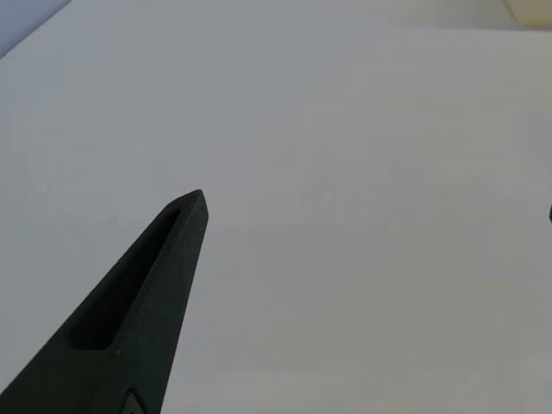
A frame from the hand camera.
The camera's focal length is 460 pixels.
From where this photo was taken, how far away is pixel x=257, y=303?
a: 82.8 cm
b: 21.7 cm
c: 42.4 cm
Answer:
b: 21.7 cm
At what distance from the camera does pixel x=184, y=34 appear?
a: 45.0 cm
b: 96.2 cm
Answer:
a: 45.0 cm
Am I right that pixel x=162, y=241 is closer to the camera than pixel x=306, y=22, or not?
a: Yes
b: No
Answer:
a: Yes
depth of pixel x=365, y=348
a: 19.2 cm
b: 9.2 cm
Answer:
a: 19.2 cm
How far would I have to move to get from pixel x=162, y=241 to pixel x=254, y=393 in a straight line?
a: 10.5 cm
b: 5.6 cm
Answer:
a: 10.5 cm
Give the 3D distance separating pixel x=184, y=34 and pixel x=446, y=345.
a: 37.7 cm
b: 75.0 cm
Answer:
a: 37.7 cm
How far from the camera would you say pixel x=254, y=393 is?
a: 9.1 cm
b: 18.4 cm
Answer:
b: 18.4 cm
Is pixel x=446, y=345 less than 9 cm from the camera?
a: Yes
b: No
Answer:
b: No
